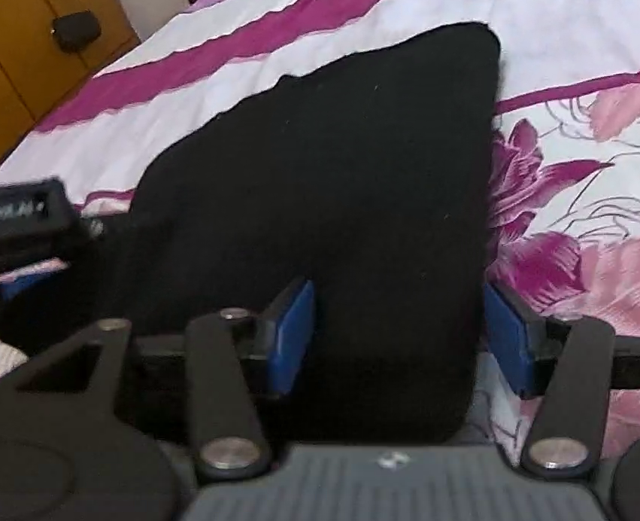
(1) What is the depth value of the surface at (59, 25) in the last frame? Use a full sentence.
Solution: Measured from the camera, the surface at (59, 25) in the last frame is 208.5 centimeters away.
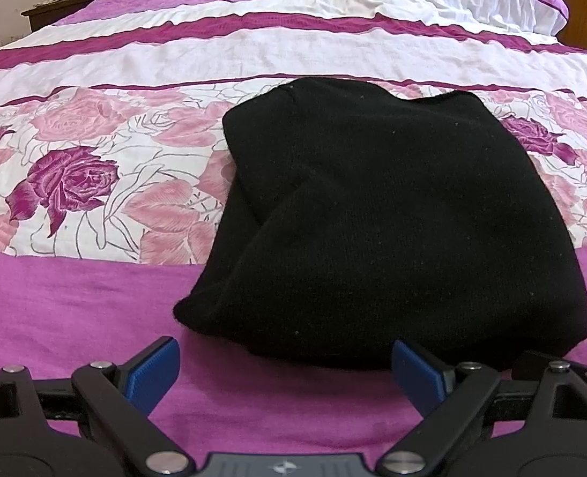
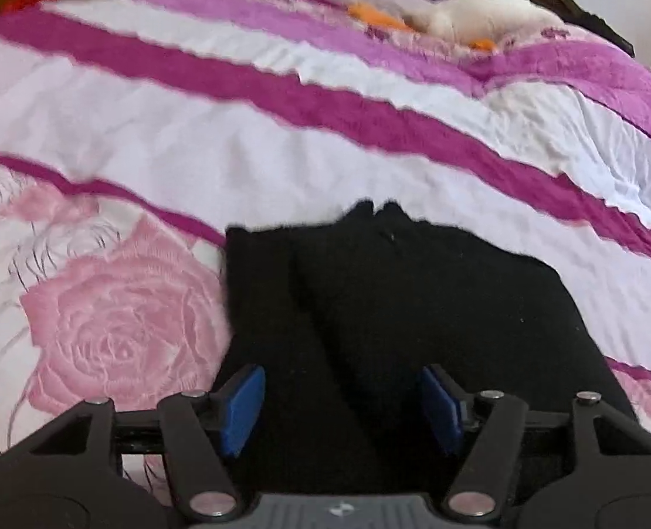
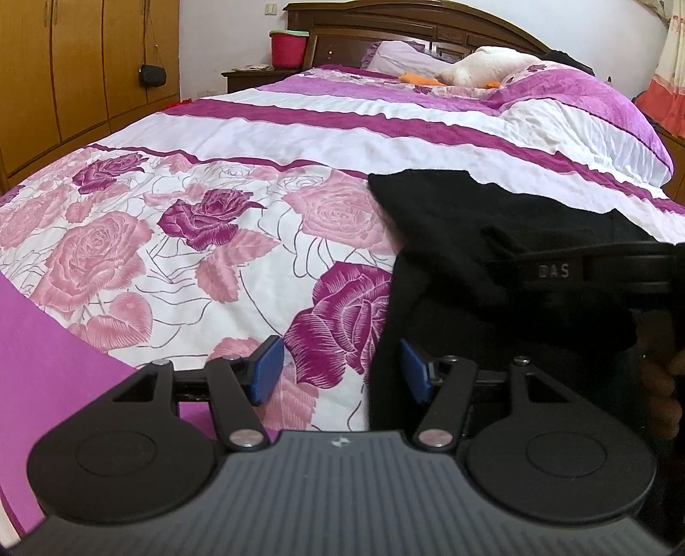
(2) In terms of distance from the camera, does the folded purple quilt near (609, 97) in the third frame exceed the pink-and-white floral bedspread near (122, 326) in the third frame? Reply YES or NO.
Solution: YES
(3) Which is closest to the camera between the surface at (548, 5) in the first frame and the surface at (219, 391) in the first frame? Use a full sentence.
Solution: The surface at (548, 5) in the first frame and the surface at (219, 391) in the first frame differ in depth, and the closer of them is the surface at (219, 391) in the first frame.
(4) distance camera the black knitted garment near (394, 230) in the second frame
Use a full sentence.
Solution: The black knitted garment near (394, 230) in the second frame is at a depth of 18.8 centimeters.
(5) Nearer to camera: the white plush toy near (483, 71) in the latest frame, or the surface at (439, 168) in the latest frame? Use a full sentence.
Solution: Comparing the white plush toy near (483, 71) in the latest frame with the surface at (439, 168) in the latest frame, the nearer to the camera is the surface at (439, 168) in the latest frame.
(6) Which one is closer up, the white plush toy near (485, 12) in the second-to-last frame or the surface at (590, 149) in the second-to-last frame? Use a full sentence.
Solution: Of the white plush toy near (485, 12) in the second-to-last frame and the surface at (590, 149) in the second-to-last frame, nearest the camera position is the surface at (590, 149) in the second-to-last frame.
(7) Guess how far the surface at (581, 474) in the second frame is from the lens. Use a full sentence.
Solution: Measured from the camera, the surface at (581, 474) in the second frame is 4.5 centimeters away.
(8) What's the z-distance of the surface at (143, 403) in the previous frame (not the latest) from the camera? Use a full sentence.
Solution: The surface at (143, 403) in the previous frame (not the latest) lies at roughly 15.4 centimeters from the camera.
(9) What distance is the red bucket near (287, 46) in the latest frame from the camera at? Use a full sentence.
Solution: The red bucket near (287, 46) in the latest frame sits 160.4 centimeters from the camera.
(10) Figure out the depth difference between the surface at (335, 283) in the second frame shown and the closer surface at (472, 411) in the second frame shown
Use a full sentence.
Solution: The difference in camera distance, the surface at (335, 283) in the second frame shown minus the surface at (472, 411) in the second frame shown, is 9.5 centimeters.
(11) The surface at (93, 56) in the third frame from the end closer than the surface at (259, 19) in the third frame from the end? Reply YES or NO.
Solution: YES
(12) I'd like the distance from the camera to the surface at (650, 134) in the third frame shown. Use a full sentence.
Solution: The camera sees the surface at (650, 134) in the third frame shown at a depth of 72.0 centimeters.
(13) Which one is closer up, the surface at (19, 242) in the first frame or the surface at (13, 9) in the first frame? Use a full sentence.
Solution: Of the surface at (19, 242) in the first frame and the surface at (13, 9) in the first frame, the shallower in depth is the surface at (19, 242) in the first frame.
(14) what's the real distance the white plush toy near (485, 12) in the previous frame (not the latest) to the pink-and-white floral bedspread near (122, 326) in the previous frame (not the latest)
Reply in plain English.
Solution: Straight-line distance, the white plush toy near (485, 12) in the previous frame (not the latest) to the pink-and-white floral bedspread near (122, 326) in the previous frame (not the latest): 147.9 centimeters.
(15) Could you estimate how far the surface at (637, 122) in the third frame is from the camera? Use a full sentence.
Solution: The depth at the surface at (637, 122) in the third frame is 72.2 centimeters.
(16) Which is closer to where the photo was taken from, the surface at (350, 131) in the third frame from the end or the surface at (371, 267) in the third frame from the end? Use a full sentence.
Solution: From the camera's viewpoint, the closer of the surface at (350, 131) in the third frame from the end and the surface at (371, 267) in the third frame from the end is the surface at (371, 267) in the third frame from the end.
